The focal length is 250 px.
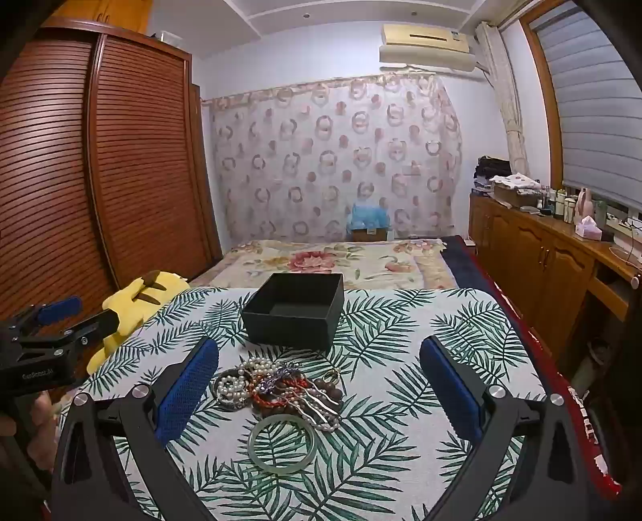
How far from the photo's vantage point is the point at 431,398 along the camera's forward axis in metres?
0.231

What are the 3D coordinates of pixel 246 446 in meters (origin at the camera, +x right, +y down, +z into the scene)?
(-0.075, 0.182, 0.201)

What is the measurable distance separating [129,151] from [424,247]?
1.643 metres

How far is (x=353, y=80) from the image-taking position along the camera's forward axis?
1.688m

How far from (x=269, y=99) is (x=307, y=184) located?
0.920m

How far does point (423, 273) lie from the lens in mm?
1097

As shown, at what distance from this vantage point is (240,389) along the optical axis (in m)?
0.270

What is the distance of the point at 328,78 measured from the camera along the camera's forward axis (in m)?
1.715

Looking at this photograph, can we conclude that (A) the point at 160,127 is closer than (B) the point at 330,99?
Yes

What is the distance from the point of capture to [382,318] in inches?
15.04

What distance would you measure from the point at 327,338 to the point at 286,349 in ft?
0.217

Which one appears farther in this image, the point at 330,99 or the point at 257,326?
the point at 330,99

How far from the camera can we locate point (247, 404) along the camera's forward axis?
25.3cm

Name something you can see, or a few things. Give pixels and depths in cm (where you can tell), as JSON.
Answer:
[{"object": "pale green translucent jade-like bangle", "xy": [281, 444]}, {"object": "counter", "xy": [462, 321], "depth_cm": 34.1}]

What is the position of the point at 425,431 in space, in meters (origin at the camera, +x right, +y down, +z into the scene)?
(0.108, 0.163, 0.195)

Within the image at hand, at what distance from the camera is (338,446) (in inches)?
7.79

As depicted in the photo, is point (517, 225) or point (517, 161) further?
point (517, 161)

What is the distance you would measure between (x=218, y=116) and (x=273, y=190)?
0.987 metres
